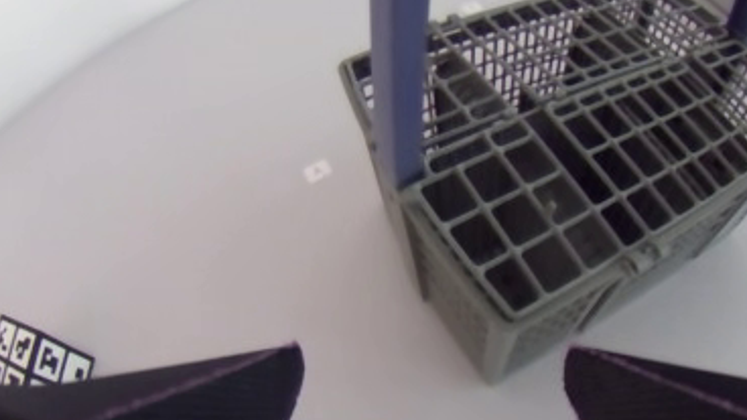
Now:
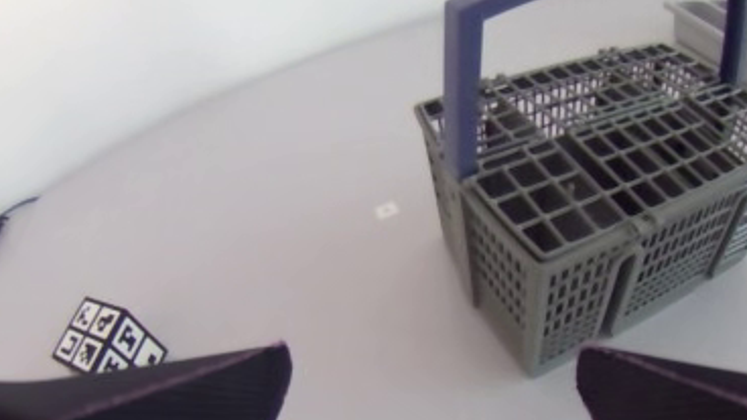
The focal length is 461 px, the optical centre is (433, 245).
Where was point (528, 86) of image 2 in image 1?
[488, 31]
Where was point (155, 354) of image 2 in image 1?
[83, 370]
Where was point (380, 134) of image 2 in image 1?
[309, 73]
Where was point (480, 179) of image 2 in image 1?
[426, 188]
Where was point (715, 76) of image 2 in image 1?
[722, 27]
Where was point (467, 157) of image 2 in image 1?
[408, 155]
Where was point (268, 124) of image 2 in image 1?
[185, 67]
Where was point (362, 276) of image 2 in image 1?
[294, 261]
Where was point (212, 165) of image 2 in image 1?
[125, 123]
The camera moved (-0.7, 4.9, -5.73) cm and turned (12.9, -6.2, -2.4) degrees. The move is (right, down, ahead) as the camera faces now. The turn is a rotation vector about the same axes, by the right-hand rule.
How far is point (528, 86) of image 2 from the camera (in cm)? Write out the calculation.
In image 1: (488, 31)
Lens distortion: too large to triangulate
Depth by eye ≈ 28.9 cm
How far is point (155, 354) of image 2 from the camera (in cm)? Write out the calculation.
In image 1: (83, 370)
Lens distortion: too large to triangulate
Depth by eye ≈ 30.5 cm
